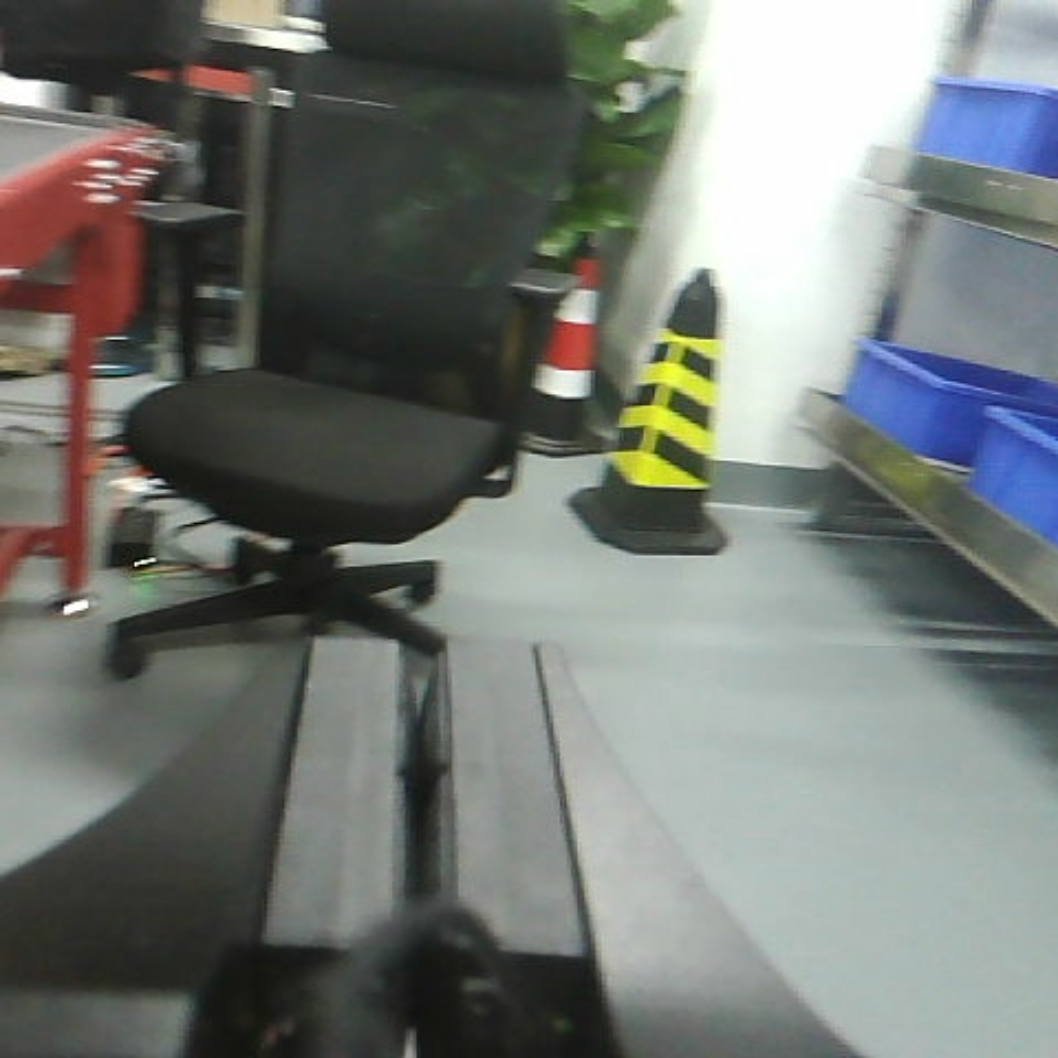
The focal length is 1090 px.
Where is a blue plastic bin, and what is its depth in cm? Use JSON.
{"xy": [988, 122], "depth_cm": 198.0}
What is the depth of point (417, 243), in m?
1.72
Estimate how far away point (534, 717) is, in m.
0.10
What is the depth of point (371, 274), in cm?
173.0
